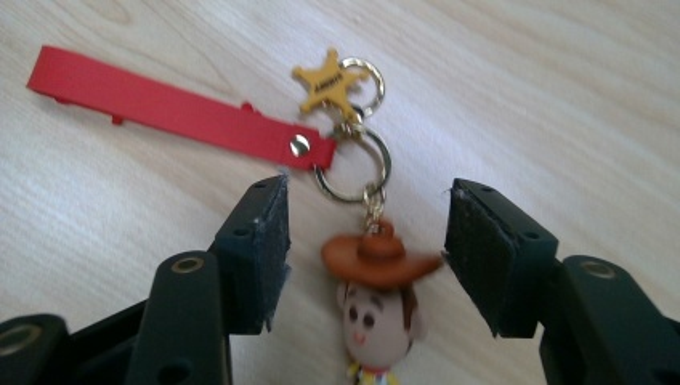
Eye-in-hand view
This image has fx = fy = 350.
I'd like the distance from the camera to the red strap seen at (177, 113). No need to be exact. Answer: 128 mm
Let me know the depth of the star badge seen at (327, 81). No need to be exact. Answer: 140 mm
If I'm looking through this camera, how far away is pixel (217, 23)? No need to be exact. Answer: 140 mm
